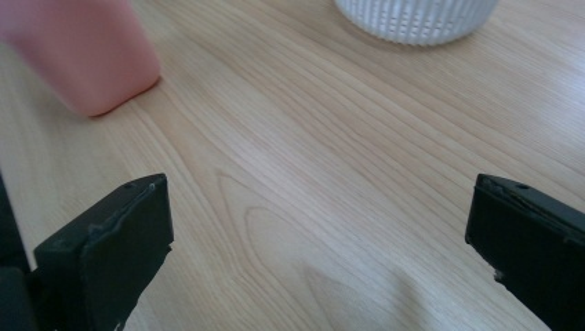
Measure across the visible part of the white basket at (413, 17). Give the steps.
True size ≈ 8.8 cm
Edge pixels: (352, 22), (483, 22)
Apparent size = 483 − 352 = 131 px
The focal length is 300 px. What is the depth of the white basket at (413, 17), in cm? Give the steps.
Distance = focal length × true size / apparent size = 300 × 8.8 / 131 = 20.2 cm
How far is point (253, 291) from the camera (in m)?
0.133
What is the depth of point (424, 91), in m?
0.190
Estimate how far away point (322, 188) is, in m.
0.158
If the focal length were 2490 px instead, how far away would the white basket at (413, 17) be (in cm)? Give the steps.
Distance = focal length × true size / apparent size = 2490 × 8.8 / 131 = 167.3 cm
